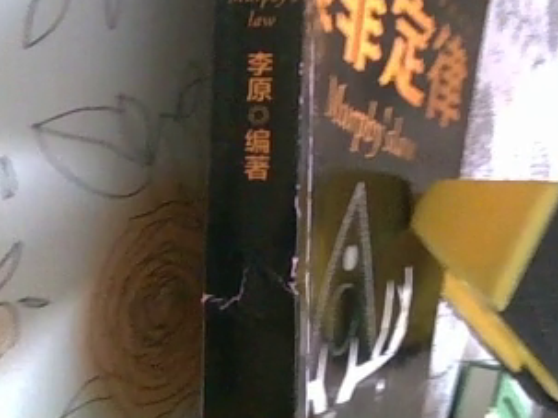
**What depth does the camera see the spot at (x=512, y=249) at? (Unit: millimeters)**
172 mm

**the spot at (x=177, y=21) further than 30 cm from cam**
nope

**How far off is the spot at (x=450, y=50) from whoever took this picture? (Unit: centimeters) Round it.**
21 cm

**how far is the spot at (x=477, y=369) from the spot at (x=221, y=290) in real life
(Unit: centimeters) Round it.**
24 cm

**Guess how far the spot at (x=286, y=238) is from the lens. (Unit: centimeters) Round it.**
11 cm

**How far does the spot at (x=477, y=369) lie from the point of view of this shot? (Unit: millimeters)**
320 mm

